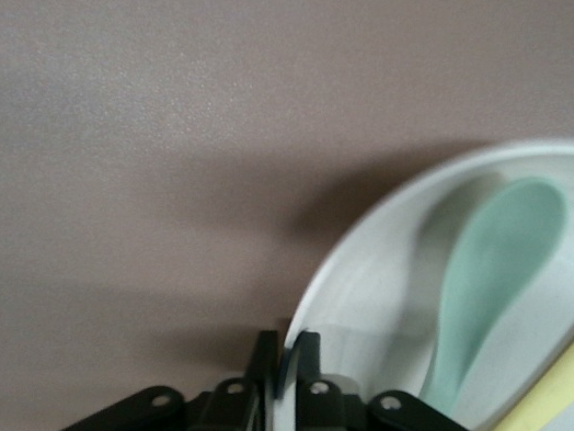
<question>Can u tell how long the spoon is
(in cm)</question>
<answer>8.1</answer>
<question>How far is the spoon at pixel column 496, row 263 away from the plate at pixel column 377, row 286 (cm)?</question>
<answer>4.7</answer>
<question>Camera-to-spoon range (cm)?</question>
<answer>16.5</answer>
